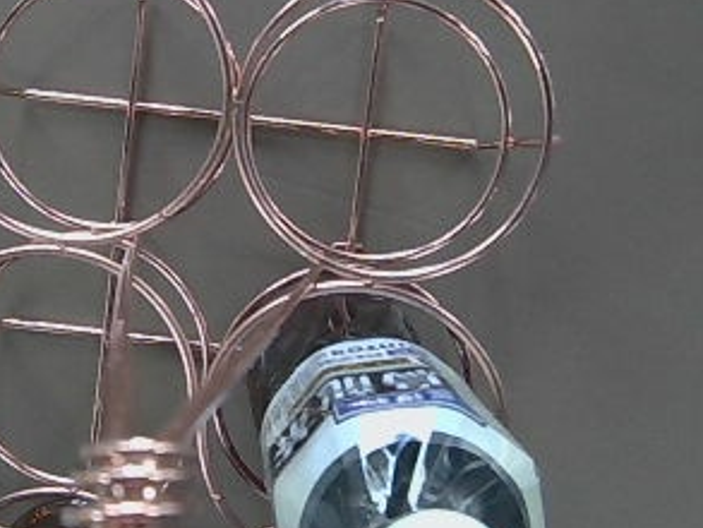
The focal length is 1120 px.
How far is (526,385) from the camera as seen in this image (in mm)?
430

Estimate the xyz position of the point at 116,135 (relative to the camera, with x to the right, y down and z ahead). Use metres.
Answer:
(-0.088, -0.048, 0.413)

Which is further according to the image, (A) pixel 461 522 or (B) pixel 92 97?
(B) pixel 92 97

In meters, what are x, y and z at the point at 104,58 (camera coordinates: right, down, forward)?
(-0.092, -0.077, 0.410)

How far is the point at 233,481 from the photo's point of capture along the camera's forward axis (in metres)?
0.427

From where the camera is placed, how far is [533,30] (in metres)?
0.418

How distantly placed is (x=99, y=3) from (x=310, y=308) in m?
0.144

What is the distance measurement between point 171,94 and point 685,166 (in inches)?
7.47

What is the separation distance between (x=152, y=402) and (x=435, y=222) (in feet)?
0.417

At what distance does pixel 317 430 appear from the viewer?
26.0 cm

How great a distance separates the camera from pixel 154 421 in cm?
42.5

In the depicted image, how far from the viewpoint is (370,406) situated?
0.258 m

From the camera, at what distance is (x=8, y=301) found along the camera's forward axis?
0.416m

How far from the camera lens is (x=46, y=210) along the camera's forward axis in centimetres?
40.5

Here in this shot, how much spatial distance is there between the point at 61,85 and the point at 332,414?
0.208m

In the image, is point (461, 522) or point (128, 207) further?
point (128, 207)

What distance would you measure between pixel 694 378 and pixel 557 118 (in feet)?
0.355

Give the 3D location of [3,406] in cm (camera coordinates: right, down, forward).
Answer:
(-13.4, 5.5, 42.0)

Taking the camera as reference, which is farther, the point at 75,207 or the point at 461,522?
the point at 75,207

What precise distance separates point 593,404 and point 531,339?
33mm

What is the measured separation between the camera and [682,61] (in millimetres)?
421
